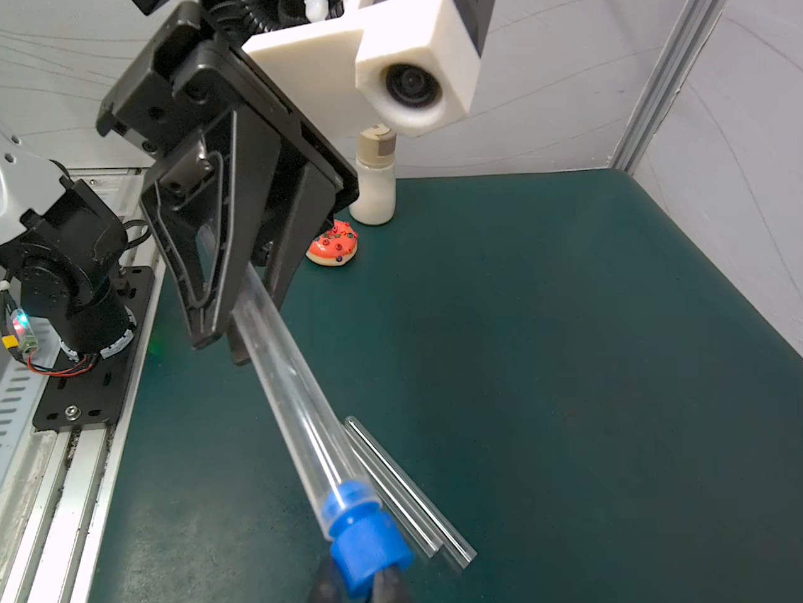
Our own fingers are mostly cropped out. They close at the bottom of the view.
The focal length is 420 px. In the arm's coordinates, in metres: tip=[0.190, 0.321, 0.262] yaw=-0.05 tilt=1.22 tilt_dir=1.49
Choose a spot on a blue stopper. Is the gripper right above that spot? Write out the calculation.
Blue stopper: at (362, 548)
Spot straight below the gripper: (352, 584)
Error right in the image ≈ 0.001 m
Error up in the image ≈ 0.004 m
Image right, in the arm's axes = (cos(yaw), sin(yaw)) = (cos(-0.05), sin(-0.05)) = (0.999, -0.050)
Image up, in the arm's axes = (-sin(yaw), cos(yaw)) = (0.050, 0.999)
Move = error right * image right + error up * image up = 0.001 * (0.999, -0.050) + 0.004 * (0.050, 0.999) = (0.001, 0.004) m
Target = tip + move = (0.190, 0.321) + (0.001, 0.004) = (0.191, 0.325) m
Distance to move = sqrt(0.001^2 + 0.004^2) = 0.004 m
Lined up (within 0.02 m)? 0.004 < 0.02, so yes
